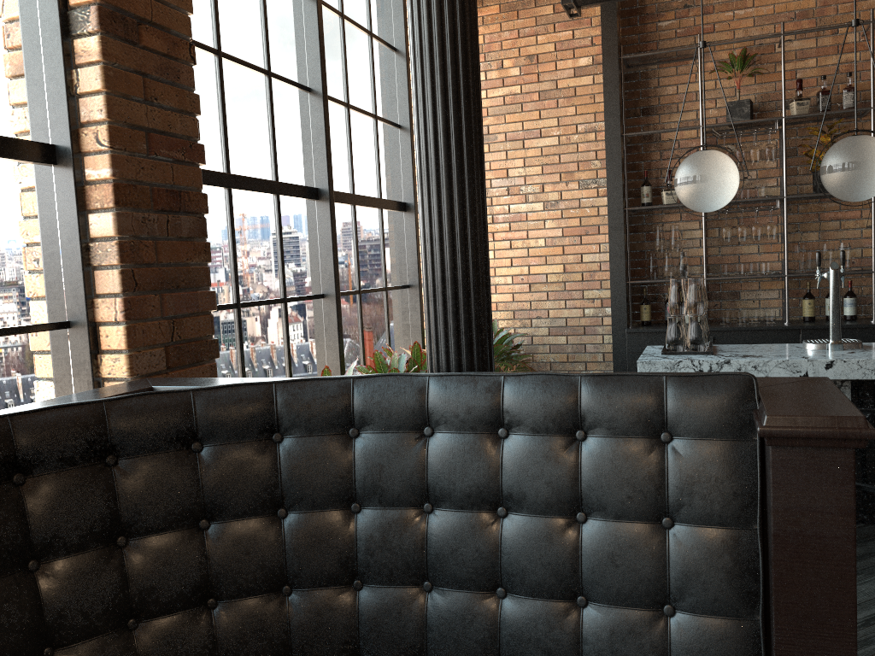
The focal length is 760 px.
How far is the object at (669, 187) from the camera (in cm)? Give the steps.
Opposite edges: (668, 169), (675, 204)
Real span ≈ 28.3 cm
Apparent span = √((675 − 668)² + (204 − 169)²) = 36 px
Distance = focal length × real span ÷ apparent span = 760 × 28.3 ÷ 36 = 597.4 cm
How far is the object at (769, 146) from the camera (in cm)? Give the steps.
Opposite edges: (770, 130), (770, 166)
Real span ≈ 27.7 cm
Apparent span = 166 − 130 = 36 px
Distance = focal length × real span ÷ apparent span = 760 × 27.7 ÷ 36 = 584.8 cm
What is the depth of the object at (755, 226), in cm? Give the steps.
Opposite edges: (756, 208), (756, 241)
Real span ≈ 25.4 cm
Apparent span = 241 − 208 = 33 px
Distance = focal length × real span ÷ apparent span = 760 × 25.4 ÷ 33 = 585.0 cm
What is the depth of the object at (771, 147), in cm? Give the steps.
Opposite edges: (772, 129), (771, 164)
Real span ≈ 26.1 cm
Apparent span = √((772 − 771)² + (164 − 129)²) = 35 px
Distance = focal length × real span ÷ apparent span = 760 × 26.1 ÷ 35 = 566.7 cm
